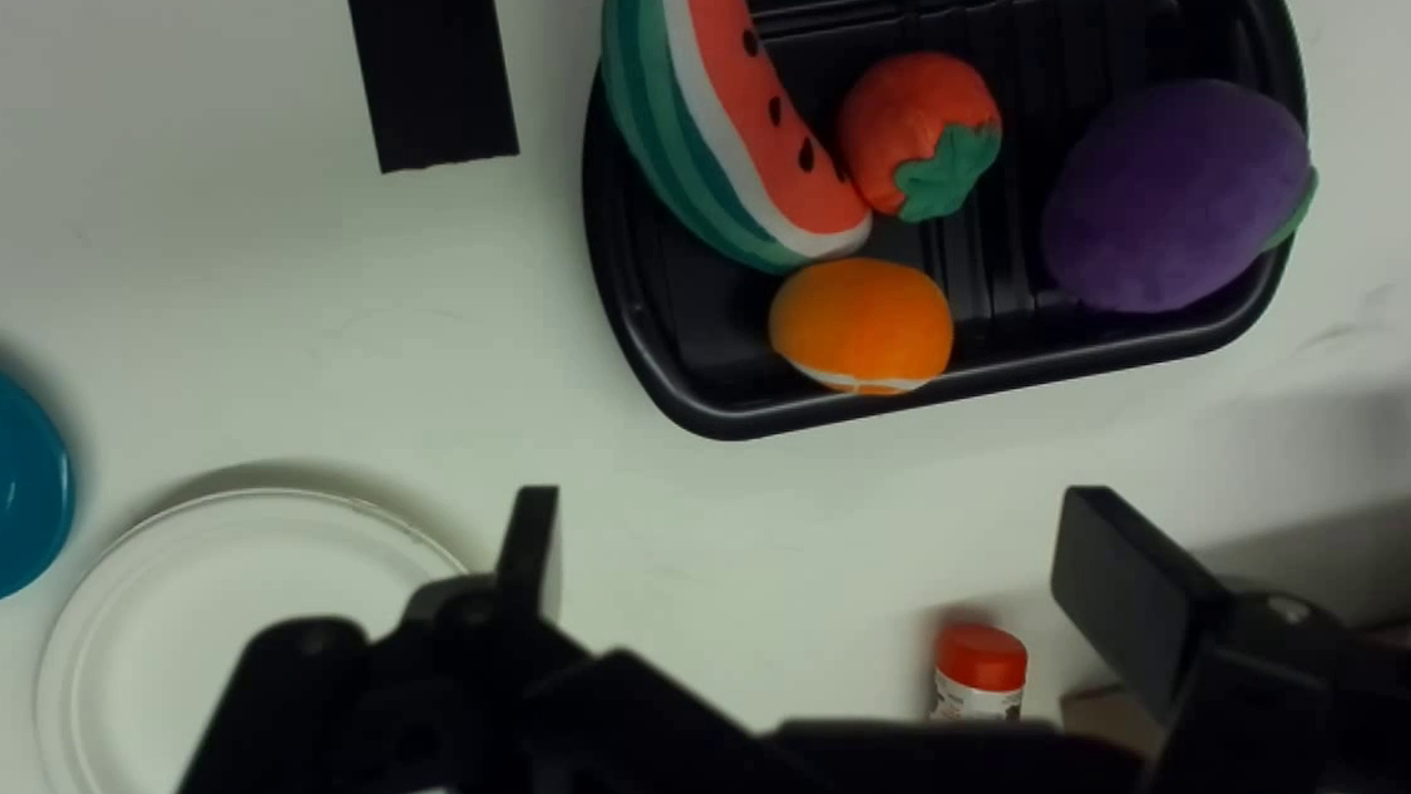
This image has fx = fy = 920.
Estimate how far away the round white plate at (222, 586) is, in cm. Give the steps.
True size ≈ 15.3 cm
Opposite edges: (46, 769), (354, 500)
Size in pixels = √((354 − 46)² + (769 − 500)²) = 409 px
Depth = focal length × true size / size in pixels = 920 × 15.3 / 409 = 34.4 cm
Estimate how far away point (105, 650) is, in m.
0.346
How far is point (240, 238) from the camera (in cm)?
33.1
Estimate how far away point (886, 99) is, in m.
0.297
